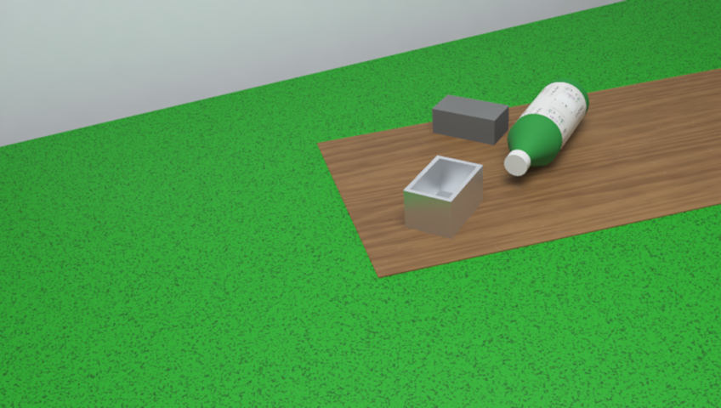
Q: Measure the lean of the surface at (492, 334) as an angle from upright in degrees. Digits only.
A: 90
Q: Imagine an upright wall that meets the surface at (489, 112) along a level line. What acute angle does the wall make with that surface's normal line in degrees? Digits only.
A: 0
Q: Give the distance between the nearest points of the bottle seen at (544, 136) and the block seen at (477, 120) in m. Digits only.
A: 0.031
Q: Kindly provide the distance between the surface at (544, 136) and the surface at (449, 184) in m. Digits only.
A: 0.137
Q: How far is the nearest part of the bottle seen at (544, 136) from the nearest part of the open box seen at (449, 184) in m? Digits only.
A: 0.045
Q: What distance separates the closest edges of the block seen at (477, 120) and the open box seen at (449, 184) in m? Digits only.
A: 0.140
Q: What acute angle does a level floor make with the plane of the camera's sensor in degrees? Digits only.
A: 58
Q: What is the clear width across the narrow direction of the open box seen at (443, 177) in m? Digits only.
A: 0.051
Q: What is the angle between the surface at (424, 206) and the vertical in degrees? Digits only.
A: 0
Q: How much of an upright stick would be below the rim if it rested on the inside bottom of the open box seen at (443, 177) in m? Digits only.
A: 0.047
